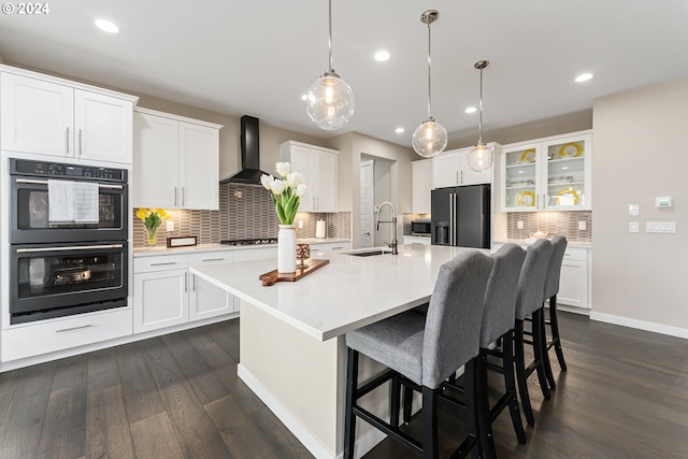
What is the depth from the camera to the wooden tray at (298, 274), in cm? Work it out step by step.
Opposite edges: (260, 282), (329, 262)
True span parallel to the image plane: about 38.0 cm
Span in pixels = sqrt((329 - 260)^2 + (282 - 262)^2) = 72 px
Focal length: about 290 px
Distance from the camera = focal length * true span / span in pixels = 290 * 38.0 / 72 = 153.1 cm
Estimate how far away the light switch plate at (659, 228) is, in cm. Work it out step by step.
Opposite edges: (645, 227), (676, 227)
True span parallel to the image plane: about 32.1 cm
Span in pixels = 676 - 645 = 31 px
Distance from the camera = focal length * true span / span in pixels = 290 * 32.1 / 31 = 300.3 cm
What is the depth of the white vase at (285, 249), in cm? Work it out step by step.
Opposite edges: (287, 224), (286, 274)
True span parallel to the image plane: about 27.5 cm
Span in pixels = sqrt((287 - 286)^2 + (274 - 224)^2) = 50 px
Distance from the camera = focal length * true span / span in pixels = 290 * 27.5 / 50 = 159.5 cm
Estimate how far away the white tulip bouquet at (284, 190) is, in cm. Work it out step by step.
Opposite edges: (280, 161), (291, 225)
True span parallel to the image plane: about 35.8 cm
Span in pixels = sqrt((291 - 280)^2 + (225 - 161)^2) = 65 px
Distance from the camera = focal length * true span / span in pixels = 290 * 35.8 / 65 = 159.7 cm
